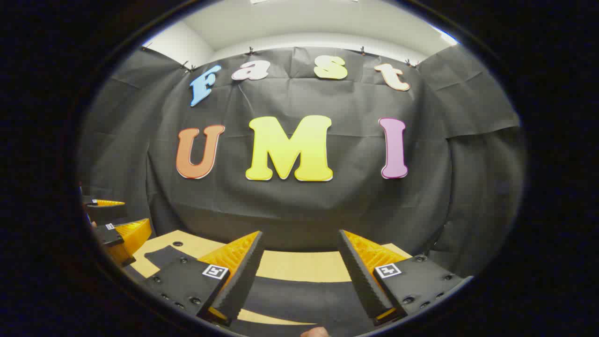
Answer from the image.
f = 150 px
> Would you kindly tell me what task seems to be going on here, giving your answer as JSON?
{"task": "no clear manipulation task; the gripper appears to be facing a display of letters"}
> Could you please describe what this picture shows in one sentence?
A fisheye view shows black-and-orange gripper fingers in front of a dark cloth backdrop with colourful letters spelling "Fast UMI".
> what is distance between the spot at pixel x=200, y=139 and the point at pixel x=299, y=265
Use centimeters.
82.6 cm.
> Depth to the spot at pixel x=208, y=219, please. Use centimeters.
63.0 cm.
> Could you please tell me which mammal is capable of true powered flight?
The bat
> Which of these two is further from the camera: the point at pixel x=299, y=265, the spot at pixel x=225, y=110?
The spot at pixel x=225, y=110.
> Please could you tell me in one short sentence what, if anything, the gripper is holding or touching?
The gripper doesn't appear to be holding anything between its open fingers.
